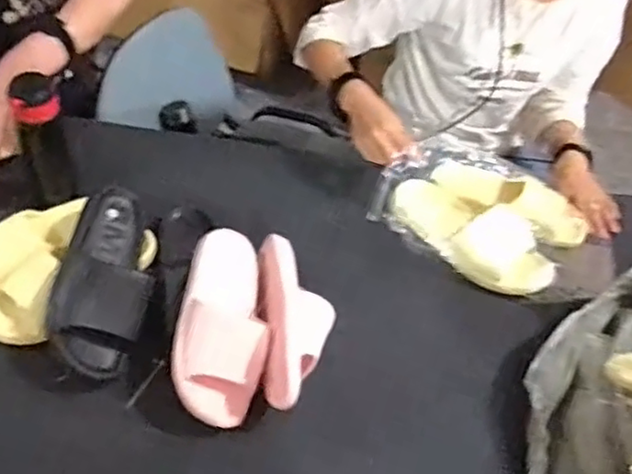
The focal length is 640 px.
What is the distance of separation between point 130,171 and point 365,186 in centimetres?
39.2

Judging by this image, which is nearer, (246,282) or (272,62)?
(246,282)

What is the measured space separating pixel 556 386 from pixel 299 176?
541 millimetres

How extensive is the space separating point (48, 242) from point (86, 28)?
1.135 feet

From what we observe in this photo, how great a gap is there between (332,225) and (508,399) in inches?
16.55

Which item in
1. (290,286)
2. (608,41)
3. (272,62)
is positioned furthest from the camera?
(272,62)

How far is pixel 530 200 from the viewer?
39.10 inches

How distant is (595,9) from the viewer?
1131mm

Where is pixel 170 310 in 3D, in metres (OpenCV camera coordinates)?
(-0.188, 0.094, 0.827)

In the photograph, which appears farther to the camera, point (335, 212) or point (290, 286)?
point (335, 212)

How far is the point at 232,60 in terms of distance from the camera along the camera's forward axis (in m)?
2.331

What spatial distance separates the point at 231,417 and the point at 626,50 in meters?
2.386

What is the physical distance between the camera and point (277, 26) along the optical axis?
2.326 metres

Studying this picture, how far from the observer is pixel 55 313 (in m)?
0.764

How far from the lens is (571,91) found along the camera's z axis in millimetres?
1267

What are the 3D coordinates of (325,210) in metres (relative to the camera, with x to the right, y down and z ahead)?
(0.016, -0.045, 1.105)

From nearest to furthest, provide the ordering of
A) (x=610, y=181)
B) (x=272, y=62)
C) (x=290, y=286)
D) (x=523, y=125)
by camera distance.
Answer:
(x=290, y=286), (x=523, y=125), (x=272, y=62), (x=610, y=181)

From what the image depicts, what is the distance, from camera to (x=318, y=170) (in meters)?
1.118

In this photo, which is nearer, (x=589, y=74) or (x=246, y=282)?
(x=246, y=282)

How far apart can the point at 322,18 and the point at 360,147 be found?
0.275 meters

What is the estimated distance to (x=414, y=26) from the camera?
111.2cm

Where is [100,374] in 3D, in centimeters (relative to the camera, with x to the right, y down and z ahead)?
(-25.7, 16.4, 76.1)

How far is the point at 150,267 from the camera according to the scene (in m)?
0.897
